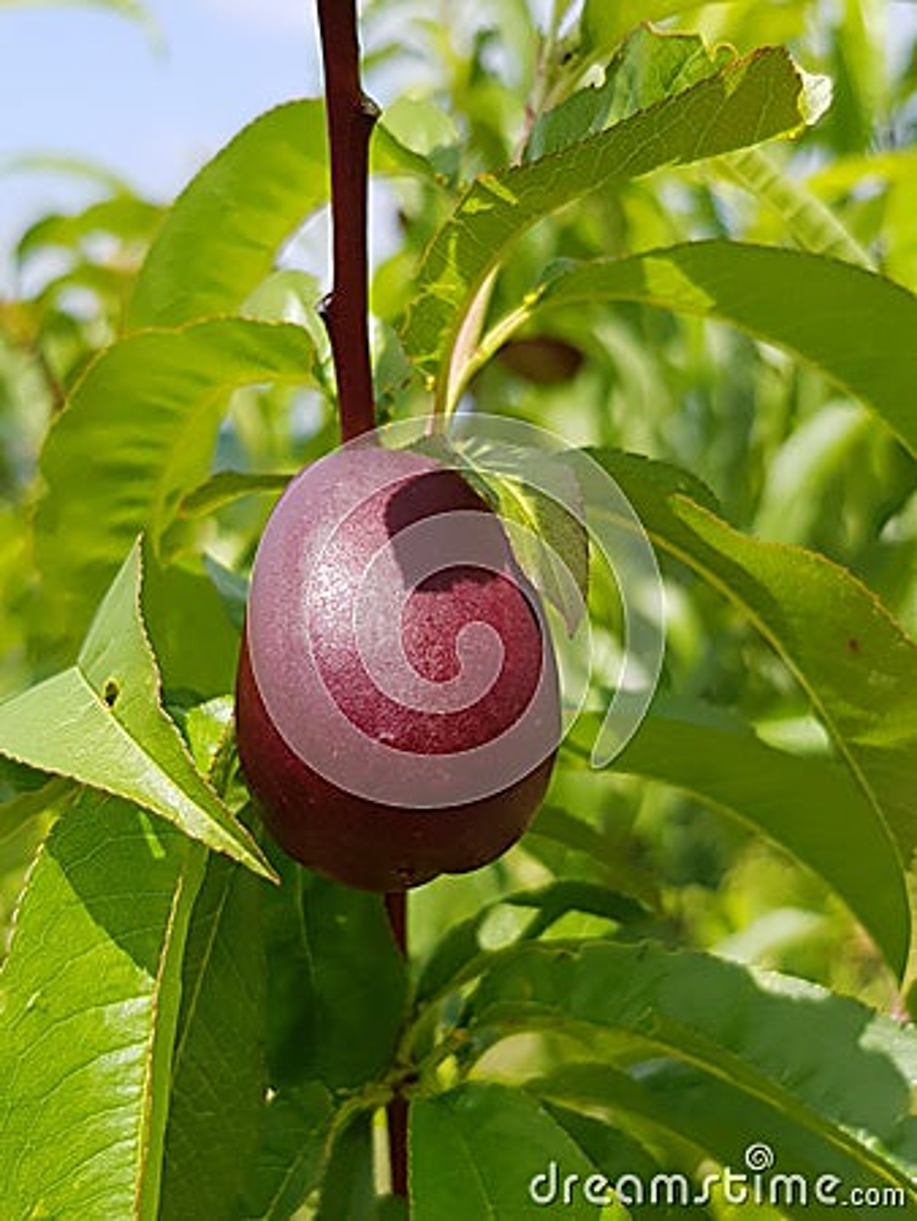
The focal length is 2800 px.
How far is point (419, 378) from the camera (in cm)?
42.7
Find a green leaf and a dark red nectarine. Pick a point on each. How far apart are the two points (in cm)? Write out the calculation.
Green leaf: pixel (581, 172), depth ≈ 36.6 cm
Dark red nectarine: pixel (394, 674), depth ≈ 35.6 cm
Difference across the image ≈ 7.0 cm
Depth difference = 36.6 − 35.6 = 1.0 cm
Distance = √(difference across the image² + depth difference²) = √(7.0² + 1.0²) = 7.1 cm
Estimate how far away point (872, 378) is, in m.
0.433
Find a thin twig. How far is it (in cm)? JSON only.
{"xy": [397, 1100], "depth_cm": 44.1}
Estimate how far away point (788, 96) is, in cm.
35.3
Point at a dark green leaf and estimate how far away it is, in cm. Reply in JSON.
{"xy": [628, 85], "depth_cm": 36.9}
